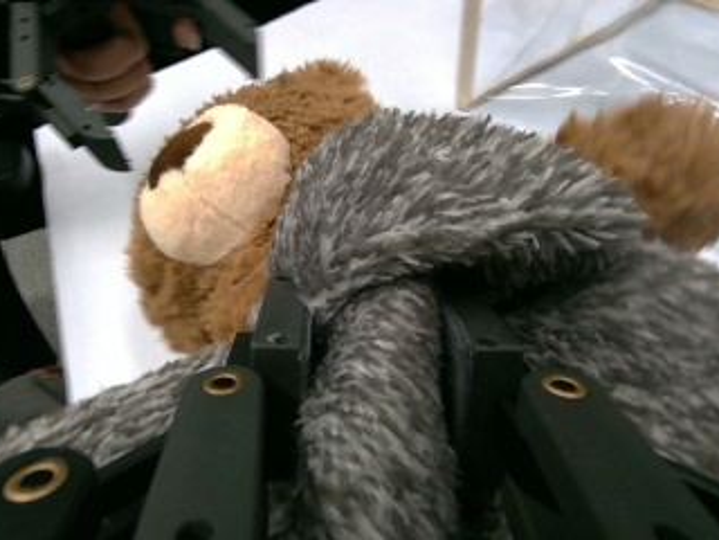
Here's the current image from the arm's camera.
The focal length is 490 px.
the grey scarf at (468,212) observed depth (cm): 9
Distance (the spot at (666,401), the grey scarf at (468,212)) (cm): 5
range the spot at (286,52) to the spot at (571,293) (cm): 46
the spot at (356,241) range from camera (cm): 9
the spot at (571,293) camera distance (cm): 10
